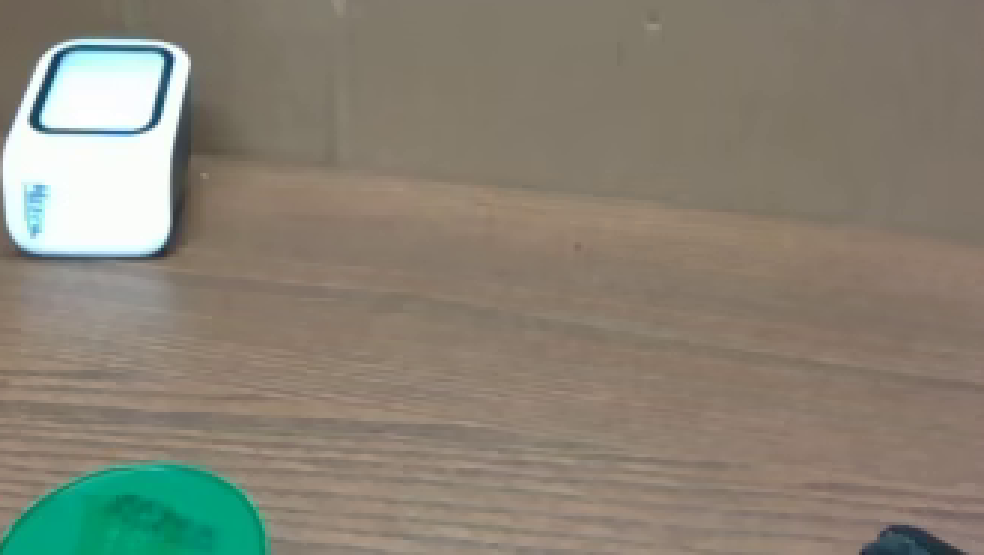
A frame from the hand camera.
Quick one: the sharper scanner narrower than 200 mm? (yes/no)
Yes.
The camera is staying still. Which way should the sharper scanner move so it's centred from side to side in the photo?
right
